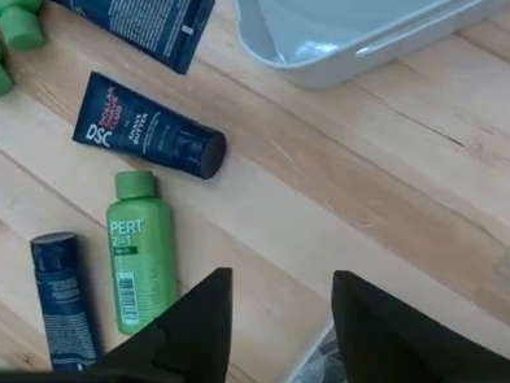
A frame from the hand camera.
<question>From the camera's viewpoint, on which side of the dark navy shave-butter tube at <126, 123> is the small bright green bottle at <7, 0> not located: left or right?</question>
<answer>right</answer>
<question>A horizontal line sweeps down the photo from the top edge. Which of the dark navy shave-butter tube or the small bright green bottle at <7, 0> does it touch first?</question>
<answer>the small bright green bottle</answer>
<question>If the dark navy shave-butter tube slid a bit rightward in the camera's view, would the room between it and the gripper become smaller or larger?</question>
<answer>smaller</answer>
<question>Nudging the small bright green bottle at <7, 0> sideways with fingers on its left side in the camera's view: away from the gripper or toward the gripper?</question>
<answer>toward the gripper</answer>
